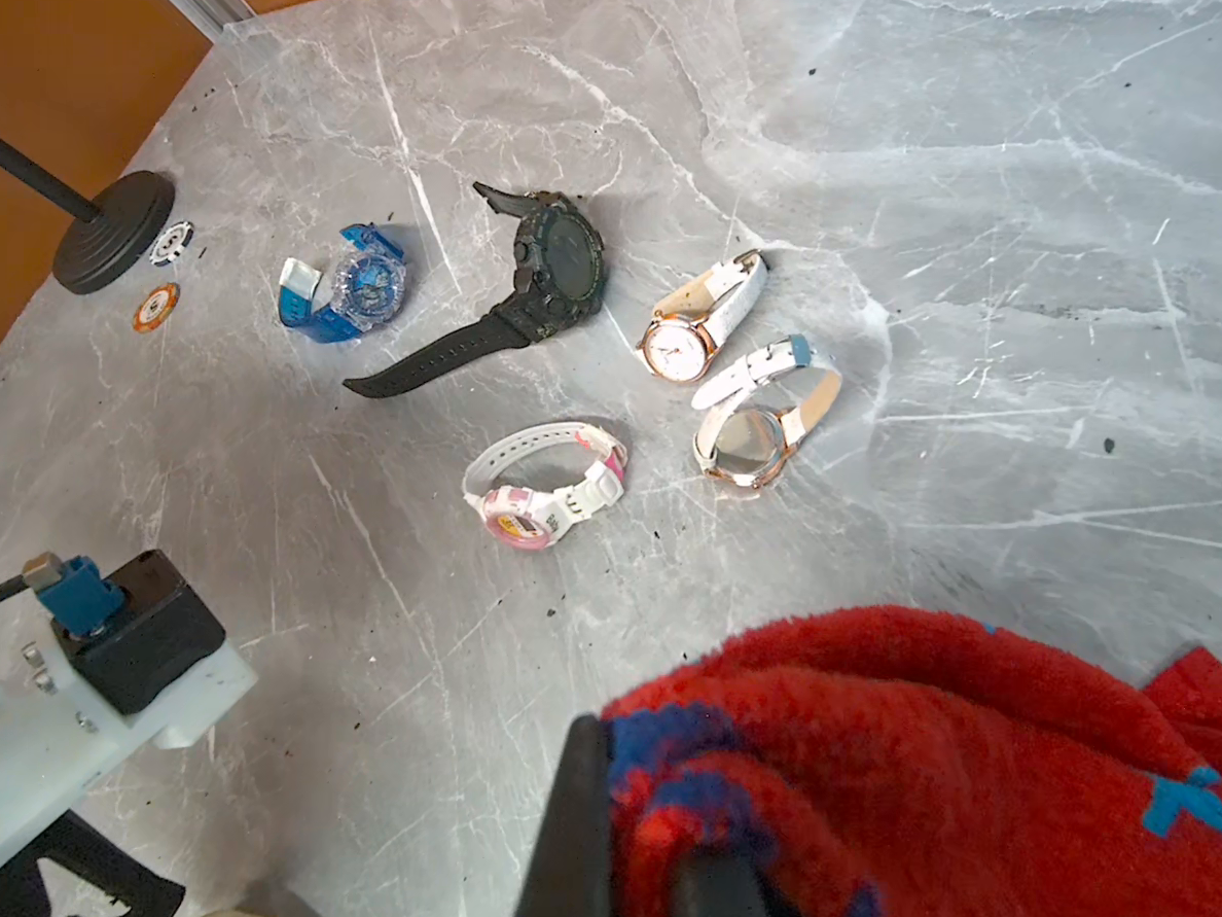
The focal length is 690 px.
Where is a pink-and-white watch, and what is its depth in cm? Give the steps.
Pixel: (524, 514)
Edges: (483, 521), (609, 435)
Size in pixels = √((609 - 483)² + (521 - 435)²) = 153 px
Actual size ≈ 6.0 cm
Distance = focal length × actual size / size in pixels = 690 × 6.0 / 153 = 27.1 cm
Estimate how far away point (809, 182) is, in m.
0.332
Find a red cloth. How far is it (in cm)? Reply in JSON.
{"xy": [1216, 895], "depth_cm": 14.4}
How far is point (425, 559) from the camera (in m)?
0.314
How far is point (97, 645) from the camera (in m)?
0.195
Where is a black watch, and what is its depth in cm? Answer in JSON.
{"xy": [558, 244], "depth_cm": 31.6}
